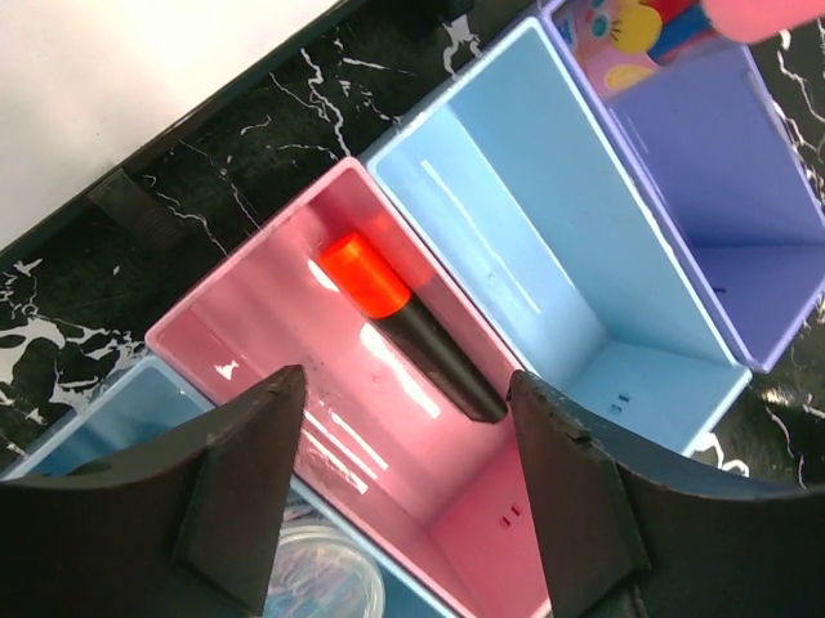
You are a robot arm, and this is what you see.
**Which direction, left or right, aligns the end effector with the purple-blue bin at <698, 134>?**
Right for the purple-blue bin at <698, 134>.

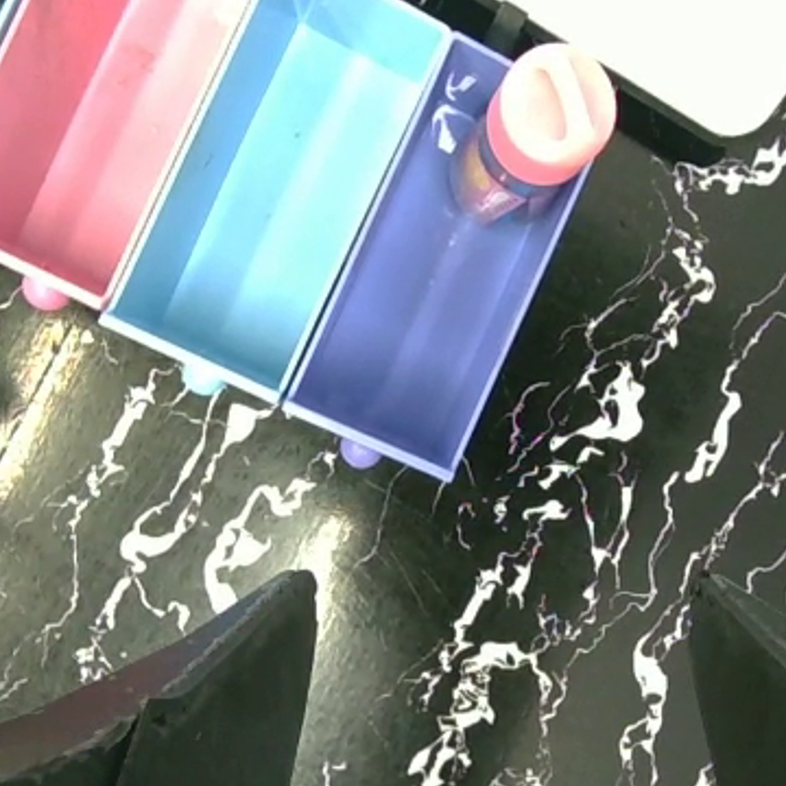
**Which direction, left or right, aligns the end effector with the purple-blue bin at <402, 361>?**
Left for the purple-blue bin at <402, 361>.

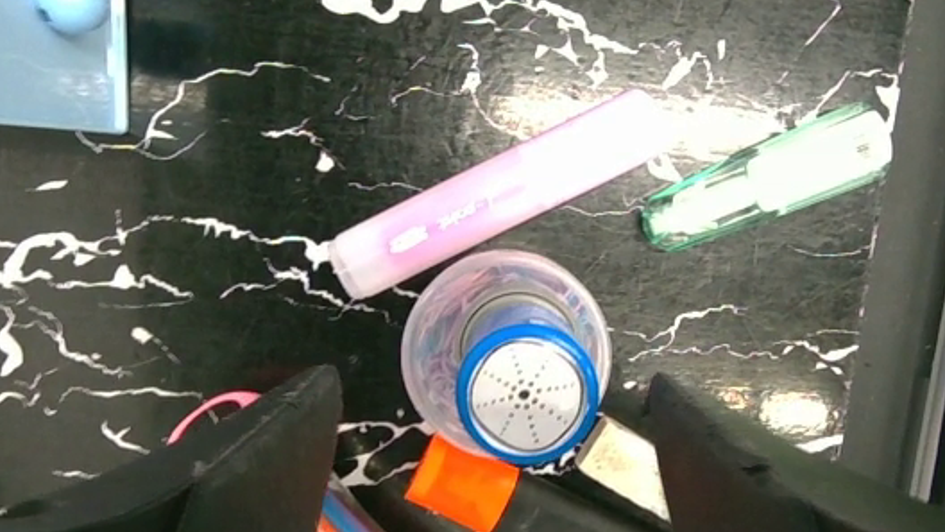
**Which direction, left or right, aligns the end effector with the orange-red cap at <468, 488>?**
Left for the orange-red cap at <468, 488>.

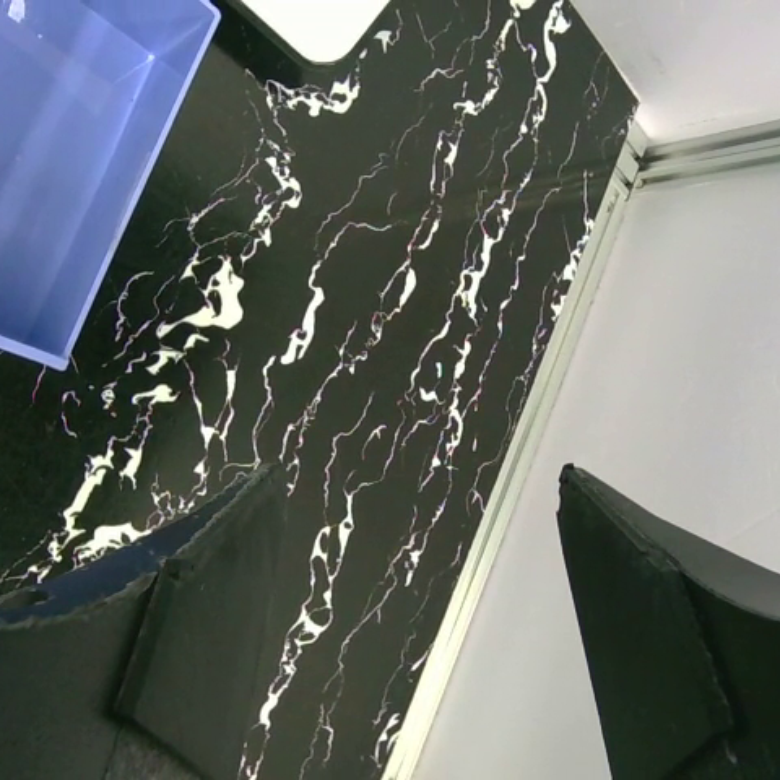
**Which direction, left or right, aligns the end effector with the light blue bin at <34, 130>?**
Left for the light blue bin at <34, 130>.

